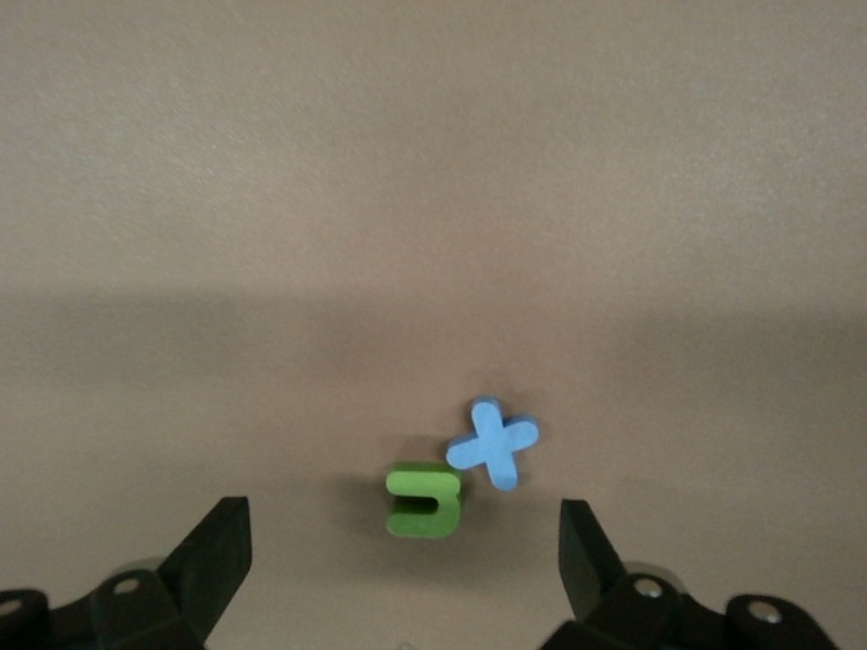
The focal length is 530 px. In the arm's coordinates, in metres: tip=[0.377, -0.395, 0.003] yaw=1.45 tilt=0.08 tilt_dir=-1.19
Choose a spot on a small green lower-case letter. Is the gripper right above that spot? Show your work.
Small green lower-case letter: pixel (426, 511)
Where the gripper would land: (406, 522)
Offset right in the picture ≈ 0.006 m
Offset up in the picture ≈ 0.003 m
Picture right, in the arm's axes = (cos(yaw), sin(yaw)) = (cos(1.45), sin(1.45)) = (0.121, 0.993)
Picture up, in the arm's axes = (-sin(yaw), cos(yaw)) = (-0.993, 0.121)
Move = offset right × picture right + offset up × picture up = 0.006 × (0.121, 0.993) + 0.003 × (-0.993, 0.121) = (-0.002, 0.006) m
Target = tip + move = (0.377, -0.395) + (-0.002, 0.006) = (0.375, -0.389) m
Distance to move = √((-0.002)² + 0.006²) = 0.006 m
Lined up (within 0.02 m)? 0.006 < 0.02, so yes
